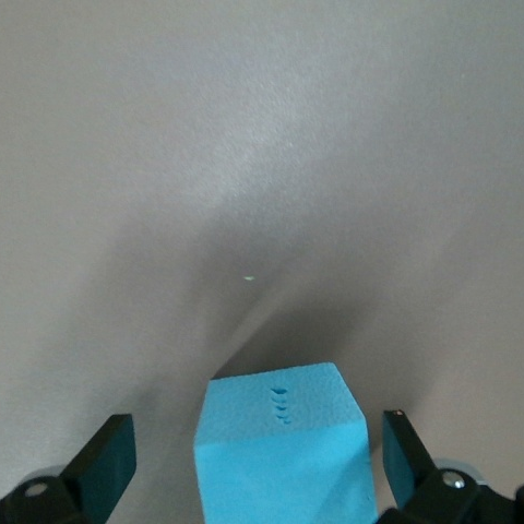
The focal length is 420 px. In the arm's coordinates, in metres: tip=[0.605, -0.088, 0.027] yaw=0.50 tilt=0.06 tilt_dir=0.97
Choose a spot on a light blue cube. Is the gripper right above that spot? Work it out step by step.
Light blue cube: at (280, 442)
Spot straight below the gripper: (259, 417)
Offset right in the image ≈ 0.007 m
Offset up in the image ≈ 0.002 m
Image right, in the arm's axes = (cos(yaw), sin(yaw)) = (cos(0.50), sin(0.50)) = (0.878, 0.479)
Image up, in the arm's axes = (-sin(yaw), cos(yaw)) = (-0.479, 0.878)
Move = offset right · image right + offset up · image up = 0.007 · (0.878, 0.479) + 0.002 · (-0.479, 0.878) = (0.005, 0.005) m
Goal = tip + move = (0.605, -0.088) + (0.005, 0.005) = (0.610, -0.083) m
Distance to move = √(0.005² + 0.005²) = 0.007 m
Lined up (within 0.02 m)? 0.007 < 0.02, so yes
